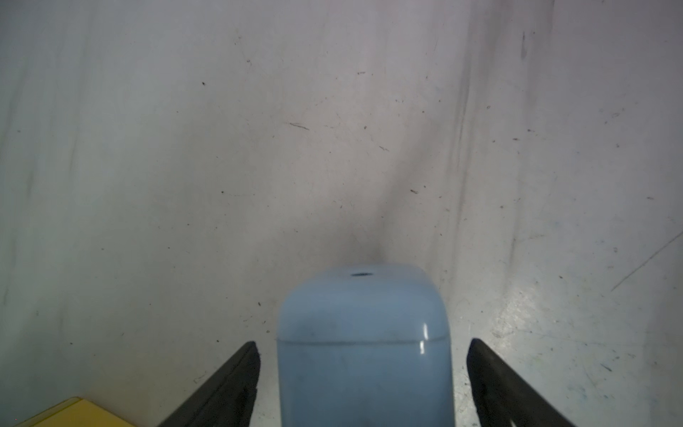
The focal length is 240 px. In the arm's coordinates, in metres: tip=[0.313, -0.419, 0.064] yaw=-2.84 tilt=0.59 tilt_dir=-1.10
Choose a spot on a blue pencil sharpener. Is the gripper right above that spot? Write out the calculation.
Blue pencil sharpener: pixel (362, 307)
Spot straight below the gripper: (354, 350)
Gap right in the image ≈ 0.006 m
Gap up in the image ≈ 0.023 m
Image right, in the arm's axes = (cos(yaw), sin(yaw)) = (cos(-2.84), sin(-2.84)) = (-0.955, -0.297)
Image up, in the arm's axes = (-sin(yaw), cos(yaw)) = (0.297, -0.955)
Move = gap right × image right + gap up × image up = 0.006 × (-0.955, -0.297) + 0.023 × (0.297, -0.955) = (0.001, -0.024) m
Goal = tip + move = (0.313, -0.419) + (0.001, -0.024) = (0.314, -0.443) m
Length of the move = √(0.001² + (-0.024)²) = 0.024 m
Lined up (within 0.02 m)? 0.024 ≥ 0.02, so no
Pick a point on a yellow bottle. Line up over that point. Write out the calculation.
Yellow bottle: pixel (70, 412)
Spot straight below the gripper: (354, 350)
Gap right in the image ≈ -0.178 m
Gap up in the image ≈ -0.054 m
Image right, in the arm's axes = (cos(yaw), sin(yaw)) = (cos(-2.84), sin(-2.84)) = (-0.955, -0.297)
Image up, in the arm's axes = (-sin(yaw), cos(yaw)) = (0.297, -0.955)
Move = gap right × image right + gap up × image up = -0.178 × (-0.955, -0.297) + (-0.054) × (0.297, -0.955) = (0.154, 0.104) m
Goal = tip + move = (0.313, -0.419) + (0.154, 0.104) = (0.467, -0.315) m
Length of the move = √(0.154² + 0.104²) = 0.186 m
Already lined up (within 0.02 m)? 0.186 ≥ 0.02, so no
